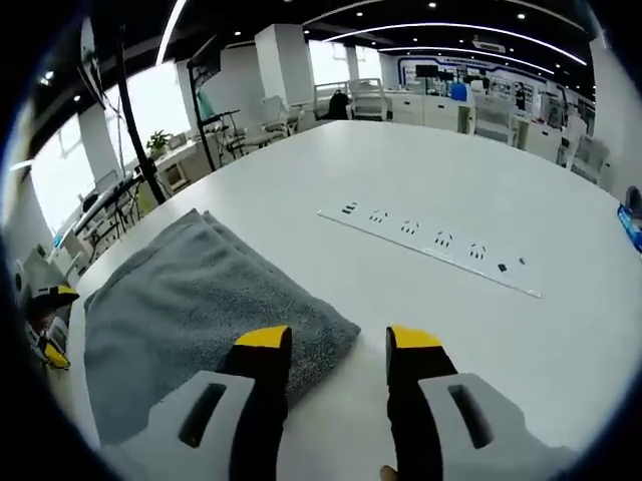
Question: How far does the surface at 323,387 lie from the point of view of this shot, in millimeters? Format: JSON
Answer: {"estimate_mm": 118}

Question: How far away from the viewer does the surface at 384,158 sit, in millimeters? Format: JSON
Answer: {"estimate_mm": 417}

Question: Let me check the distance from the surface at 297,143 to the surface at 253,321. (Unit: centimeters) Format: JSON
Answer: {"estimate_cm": 58.1}

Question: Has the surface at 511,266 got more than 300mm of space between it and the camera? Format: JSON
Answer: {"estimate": false}

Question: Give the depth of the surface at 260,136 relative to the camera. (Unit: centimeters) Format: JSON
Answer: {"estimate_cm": 264.2}

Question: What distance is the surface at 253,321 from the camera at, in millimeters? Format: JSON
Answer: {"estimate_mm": 157}

